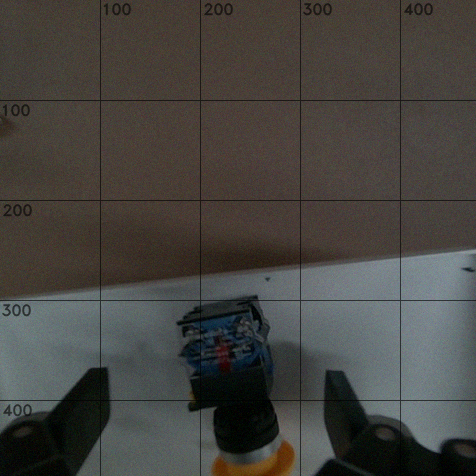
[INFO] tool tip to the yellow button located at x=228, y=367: 14mm
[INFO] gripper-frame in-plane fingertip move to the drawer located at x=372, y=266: 72mm right; 44mm up
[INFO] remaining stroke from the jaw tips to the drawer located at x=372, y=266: 24mm
